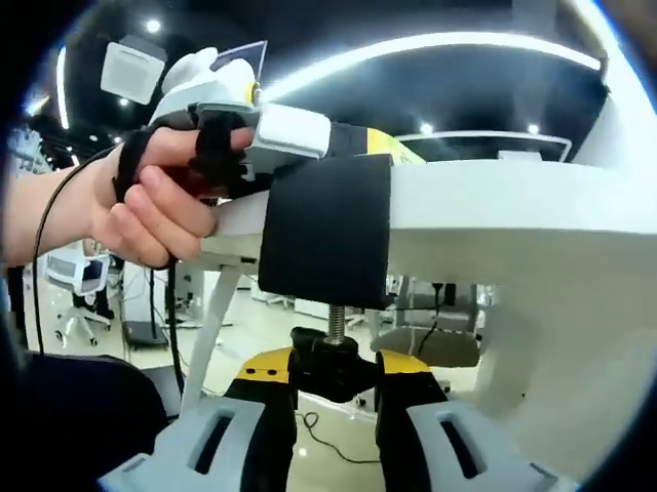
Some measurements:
**Question:** Judging by depth only, is the black knob @ (331, 369) nearer to the viewer than the white desk @ (493, 220)?
A: No
B: Yes
**Answer:** A

**Question:** Depth reading at the black rectangular clamp fixture @ (326, 231)?
A: 73 mm
B: 39 mm
**Answer:** A

**Question:** Give me the depth of the surface at (316, 139).
A: 135 mm
B: 83 mm
C: 220 mm
D: 51 mm
**Answer:** B

**Question:** which is deeper the surface at (434, 405) or the surface at (270, 190)
A: the surface at (270, 190)
B: the surface at (434, 405)
**Answer:** A

**Question:** Which sits further from the lens, the surface at (461, 362) or the surface at (453, 145)?
A: the surface at (453, 145)
B: the surface at (461, 362)
**Answer:** A

